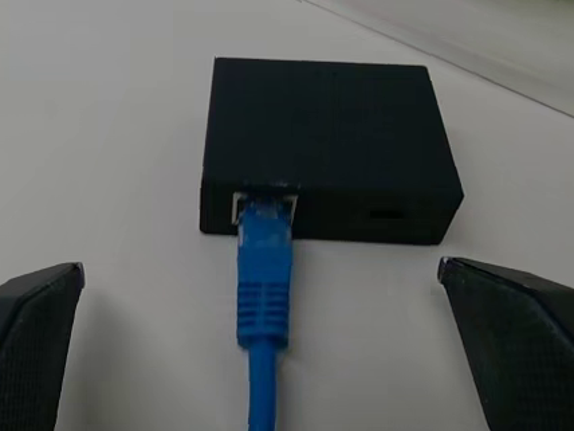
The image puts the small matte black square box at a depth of 0.12 meters.
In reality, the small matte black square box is 0.05 meters wide.
